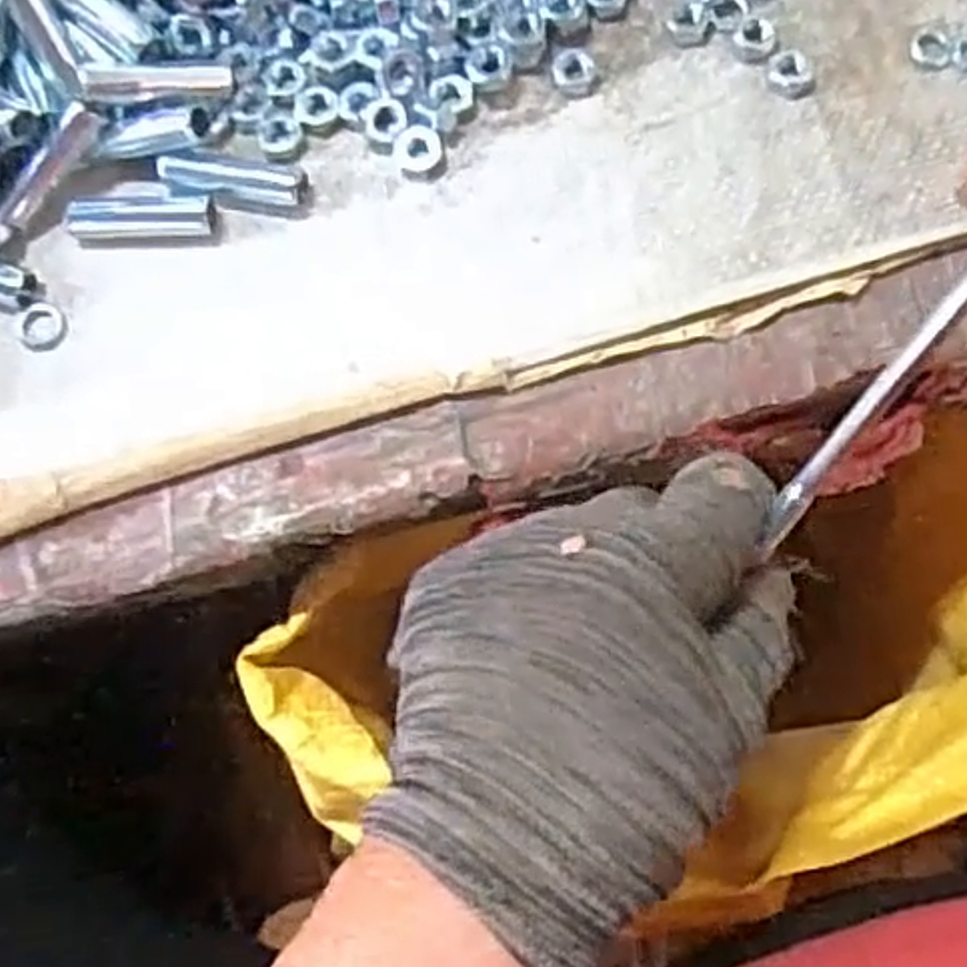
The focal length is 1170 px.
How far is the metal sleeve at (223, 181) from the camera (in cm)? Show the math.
Opposite edges: (156, 166), (306, 189)
True size ≈ 4.6 cm
Size in pixels = √((306 − 156)² + (189 − 166)²) = 152 px
Depth = focal length × true size / size in pixels = 1170 × 4.6 / 152 = 35.4 cm
